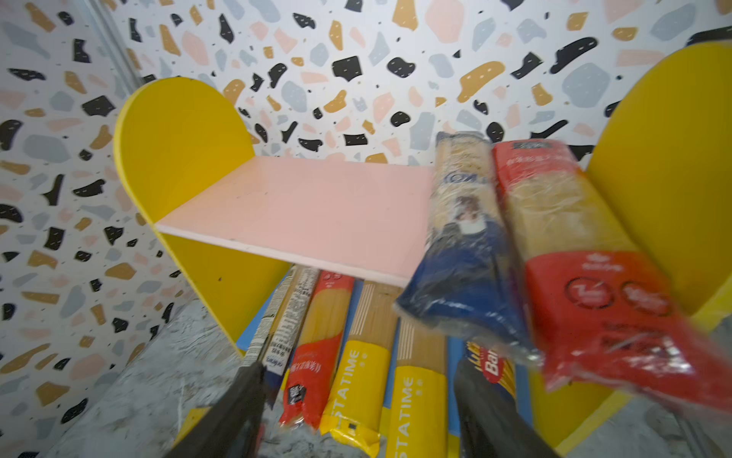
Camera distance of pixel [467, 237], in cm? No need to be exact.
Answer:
Approximately 19 centimeters.
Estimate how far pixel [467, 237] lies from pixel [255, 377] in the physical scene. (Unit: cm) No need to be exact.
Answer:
Somewhere around 16 centimeters.
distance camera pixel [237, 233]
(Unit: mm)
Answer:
Roughly 287 millimeters from the viewpoint.
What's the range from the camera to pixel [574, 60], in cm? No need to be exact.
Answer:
Depth: 37 centimeters.
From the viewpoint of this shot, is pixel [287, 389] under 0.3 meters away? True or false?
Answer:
false
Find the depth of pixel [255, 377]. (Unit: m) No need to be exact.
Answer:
0.09 meters or so.
